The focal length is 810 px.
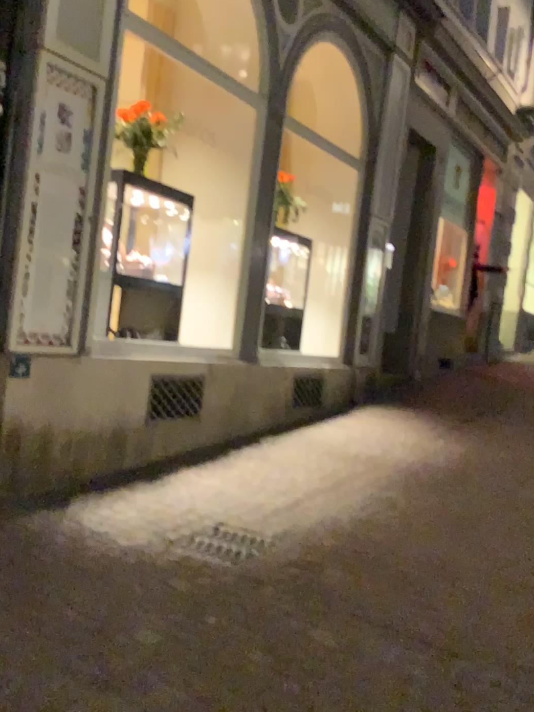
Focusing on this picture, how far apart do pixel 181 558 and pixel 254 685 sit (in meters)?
1.11

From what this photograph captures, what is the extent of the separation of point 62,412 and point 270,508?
130cm

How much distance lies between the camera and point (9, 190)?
4162 millimetres

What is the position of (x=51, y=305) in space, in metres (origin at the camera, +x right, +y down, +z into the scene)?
(-1.22, -0.29, 4.53)

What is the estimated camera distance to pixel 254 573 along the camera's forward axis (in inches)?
136

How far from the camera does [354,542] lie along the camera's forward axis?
4030 millimetres

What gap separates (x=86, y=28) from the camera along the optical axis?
14.3 feet

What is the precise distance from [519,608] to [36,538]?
2060 mm

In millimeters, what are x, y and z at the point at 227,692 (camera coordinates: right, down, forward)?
(-116, 989, 2434)

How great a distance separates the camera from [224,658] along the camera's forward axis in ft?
8.68

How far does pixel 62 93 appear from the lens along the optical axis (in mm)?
4393

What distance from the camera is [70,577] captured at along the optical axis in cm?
313

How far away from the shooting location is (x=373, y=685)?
8.60ft

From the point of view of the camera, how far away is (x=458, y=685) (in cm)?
272

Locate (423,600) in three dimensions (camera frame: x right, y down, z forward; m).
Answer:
(0.64, 1.00, 3.40)
